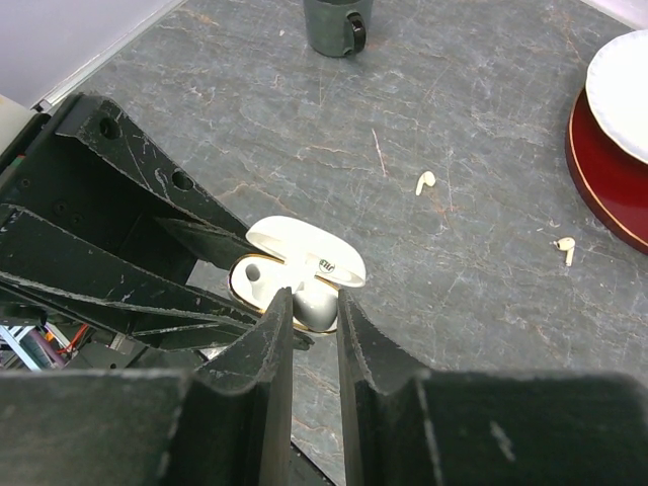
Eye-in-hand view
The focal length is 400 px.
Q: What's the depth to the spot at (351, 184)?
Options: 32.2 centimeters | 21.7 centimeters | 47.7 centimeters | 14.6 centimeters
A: 47.7 centimeters
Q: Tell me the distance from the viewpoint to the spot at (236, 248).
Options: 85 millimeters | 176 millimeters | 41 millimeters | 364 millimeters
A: 176 millimeters
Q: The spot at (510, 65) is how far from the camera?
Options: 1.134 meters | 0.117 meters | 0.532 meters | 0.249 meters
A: 0.532 meters
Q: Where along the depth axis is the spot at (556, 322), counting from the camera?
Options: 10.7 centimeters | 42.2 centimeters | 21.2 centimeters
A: 42.2 centimeters
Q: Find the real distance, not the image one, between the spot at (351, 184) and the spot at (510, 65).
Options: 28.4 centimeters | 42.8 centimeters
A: 28.4 centimeters
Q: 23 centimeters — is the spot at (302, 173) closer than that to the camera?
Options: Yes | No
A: No
